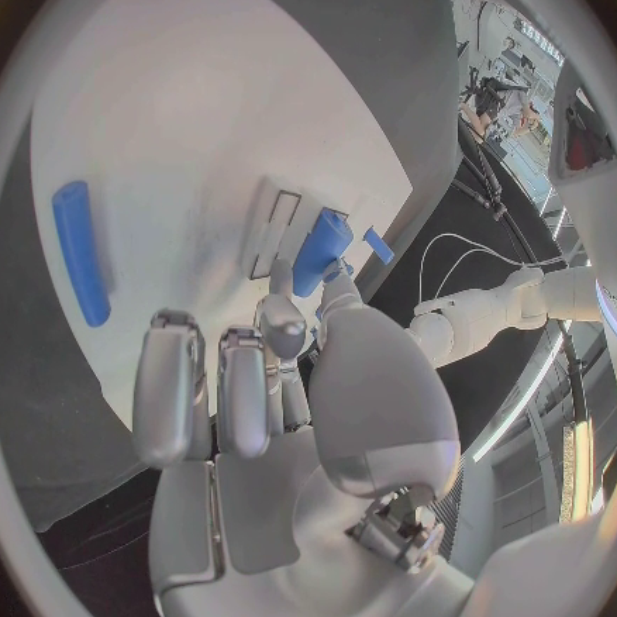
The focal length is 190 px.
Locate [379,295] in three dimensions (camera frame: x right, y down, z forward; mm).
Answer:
(290, -45, 741)

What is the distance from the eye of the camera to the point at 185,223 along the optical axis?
0.079 m

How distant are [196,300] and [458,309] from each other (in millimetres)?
422

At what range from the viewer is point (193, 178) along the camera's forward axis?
6.8 centimetres

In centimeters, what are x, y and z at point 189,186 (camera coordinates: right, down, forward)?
(-5.3, -4.4, 6.9)

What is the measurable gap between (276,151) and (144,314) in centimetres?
10.7

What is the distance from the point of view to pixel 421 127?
160 mm

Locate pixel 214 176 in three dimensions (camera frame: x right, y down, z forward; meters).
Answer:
(-0.044, -0.050, 0.075)

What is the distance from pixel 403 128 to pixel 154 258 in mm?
221

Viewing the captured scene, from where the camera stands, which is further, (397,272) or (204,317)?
(397,272)

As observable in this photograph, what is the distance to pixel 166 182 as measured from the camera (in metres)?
0.061

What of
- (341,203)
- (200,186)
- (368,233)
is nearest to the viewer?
(200,186)

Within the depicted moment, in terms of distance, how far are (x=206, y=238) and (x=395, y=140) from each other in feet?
0.597

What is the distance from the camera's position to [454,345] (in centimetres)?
30.6

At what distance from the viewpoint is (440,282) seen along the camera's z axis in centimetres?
59.6

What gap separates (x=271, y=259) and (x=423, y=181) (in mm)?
318

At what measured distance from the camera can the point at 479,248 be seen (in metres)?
0.496

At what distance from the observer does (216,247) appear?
0.102 meters

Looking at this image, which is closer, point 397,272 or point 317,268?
point 317,268

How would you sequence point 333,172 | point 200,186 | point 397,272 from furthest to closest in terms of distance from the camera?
point 397,272
point 333,172
point 200,186

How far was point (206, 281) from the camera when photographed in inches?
4.43

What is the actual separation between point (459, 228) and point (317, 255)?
0.685 metres

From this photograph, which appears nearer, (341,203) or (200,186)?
(200,186)
